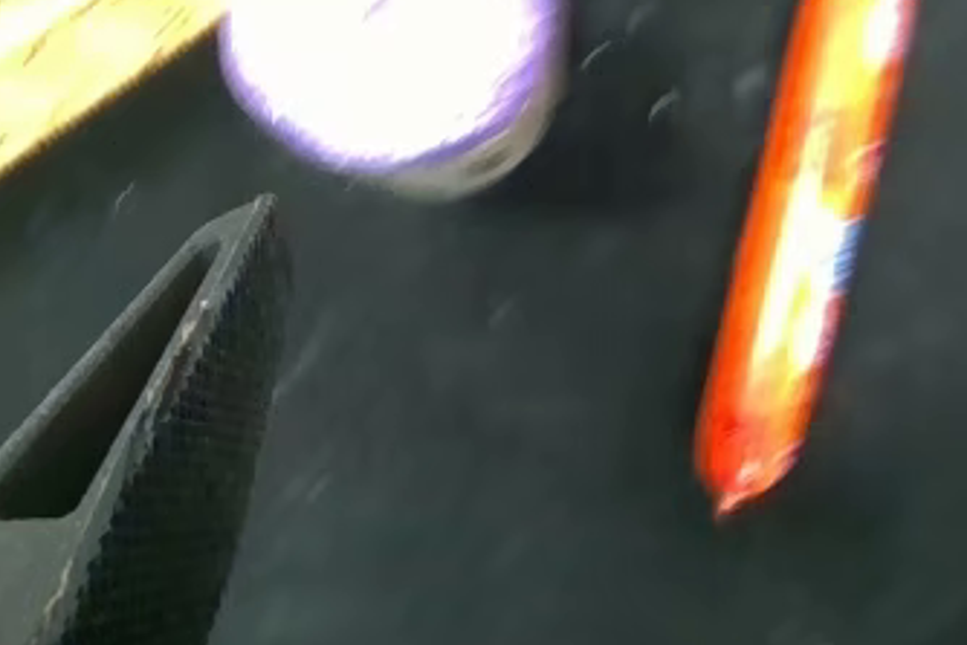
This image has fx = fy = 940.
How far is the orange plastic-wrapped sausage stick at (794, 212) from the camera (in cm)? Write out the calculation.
True span ~ 3.1 cm
Opposite edges: (752, 202), (859, 229)
Span in the image = sqrt((859 - 752)**2 + (229 - 202)**2) = 110 px
Depth = focal length * true span / span in the image = 940 * 3.1 / 110 = 26.5 cm
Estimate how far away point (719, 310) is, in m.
0.29
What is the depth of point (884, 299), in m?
0.29
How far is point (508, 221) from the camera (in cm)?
28.8
